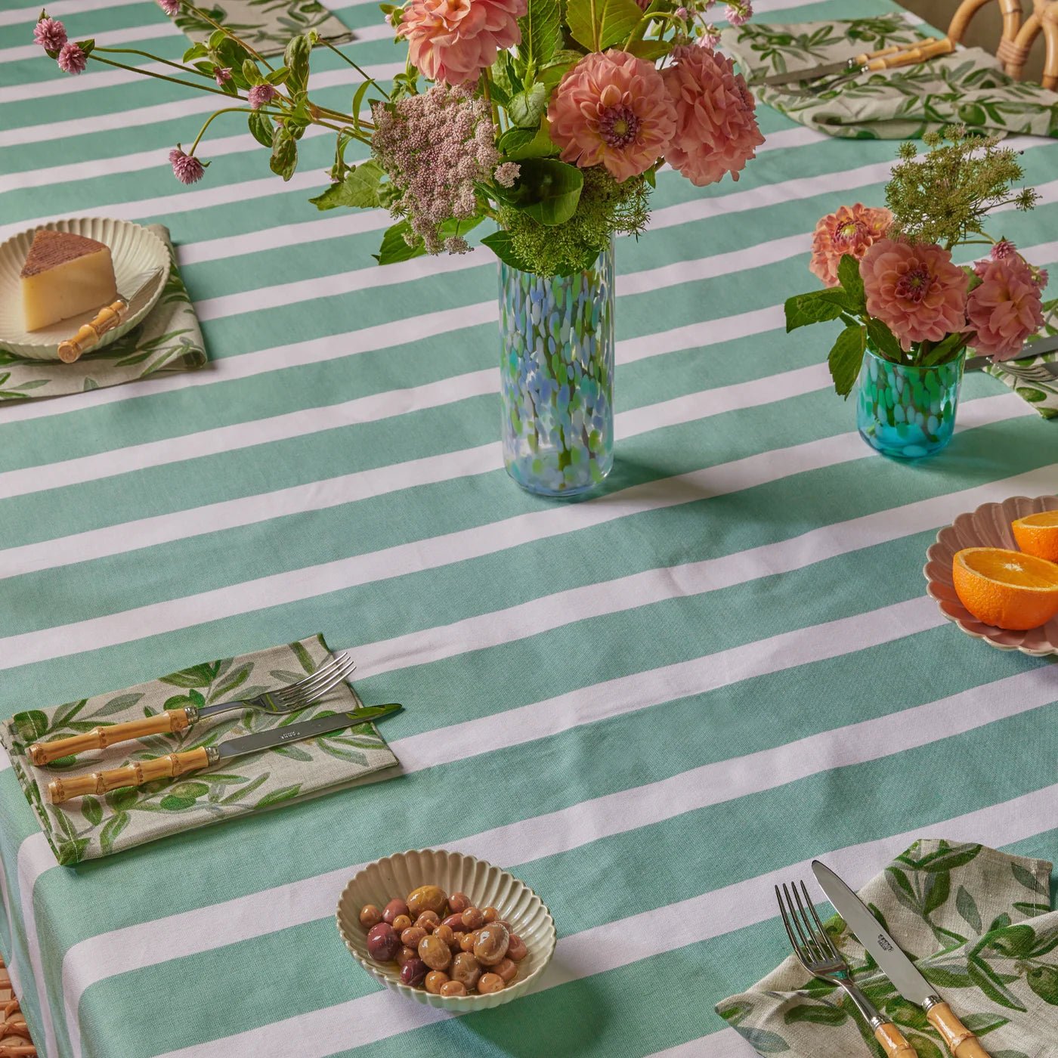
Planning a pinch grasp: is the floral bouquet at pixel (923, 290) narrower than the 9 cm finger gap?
No.
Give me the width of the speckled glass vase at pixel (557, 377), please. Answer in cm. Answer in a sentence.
From the image, the width of the speckled glass vase at pixel (557, 377) is estimated at 8 cm.
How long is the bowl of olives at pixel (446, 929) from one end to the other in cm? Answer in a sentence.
Based on the photo, the length of the bowl of olives at pixel (446, 929) is estimated at 12 cm.
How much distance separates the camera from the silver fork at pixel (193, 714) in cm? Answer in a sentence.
The camera is separated from the silver fork at pixel (193, 714) by 129 cm.
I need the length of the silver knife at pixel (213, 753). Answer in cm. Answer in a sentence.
The maximum extent of the silver knife at pixel (213, 753) is roughly 22 cm.
